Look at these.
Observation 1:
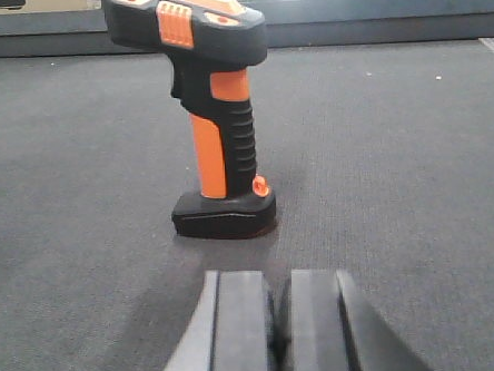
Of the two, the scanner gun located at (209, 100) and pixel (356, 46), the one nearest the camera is the scanner gun located at (209, 100).
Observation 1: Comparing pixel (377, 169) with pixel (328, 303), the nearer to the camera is pixel (328, 303).
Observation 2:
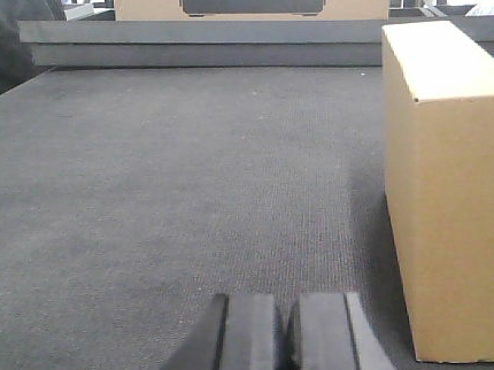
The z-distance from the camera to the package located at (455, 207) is 28 centimetres.
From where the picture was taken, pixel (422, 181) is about 28 centimetres away.
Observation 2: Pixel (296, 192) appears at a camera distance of 52 centimetres.
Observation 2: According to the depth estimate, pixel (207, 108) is 78 centimetres from the camera.
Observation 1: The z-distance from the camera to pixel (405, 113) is 61 centimetres.
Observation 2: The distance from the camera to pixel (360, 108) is 75 centimetres.
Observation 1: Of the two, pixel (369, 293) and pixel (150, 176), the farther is pixel (150, 176).
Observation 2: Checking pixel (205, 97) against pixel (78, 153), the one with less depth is pixel (78, 153).
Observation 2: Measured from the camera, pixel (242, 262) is 42 centimetres away.
